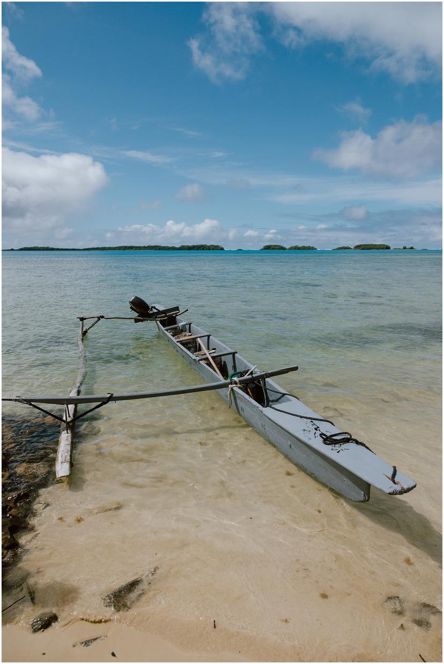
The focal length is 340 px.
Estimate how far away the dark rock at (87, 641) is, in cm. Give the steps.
Endpoints: (73, 647), (106, 636)
Actual size ≈ 32.8 cm
Apparent size = √((106 − 73)² + (647 − 636)²) = 35 px
Distance from the camera = focal length × actual size ÷ apparent size = 340 × 32.8 ÷ 35 = 318.6 cm
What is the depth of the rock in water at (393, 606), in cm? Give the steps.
Endpoints: (388, 596), (403, 615)
Actual size ≈ 26.9 cm
Apparent size = √((403 − 388)² + (615 − 596)²) = 24 px
Distance from the camera = focal length × actual size ÷ apparent size = 340 × 26.9 ÷ 24 = 381.1 cm
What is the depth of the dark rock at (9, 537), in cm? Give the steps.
Endpoints: (6, 526), (6, 550)
Actual size ≈ 30.3 cm
Apparent size = 550 − 526 = 24 px
Distance from the camera = focal length × actual size ÷ apparent size = 340 × 30.3 ÷ 24 = 429.2 cm
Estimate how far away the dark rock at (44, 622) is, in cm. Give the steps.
Endpoints: (30, 630), (56, 614)
Actual size ≈ 30.3 cm
Apparent size = √((56 − 30)² + (630 − 614)²) = 31 px
Distance from the camera = focal length × actual size ÷ apparent size = 340 × 30.3 ÷ 31 = 332.3 cm
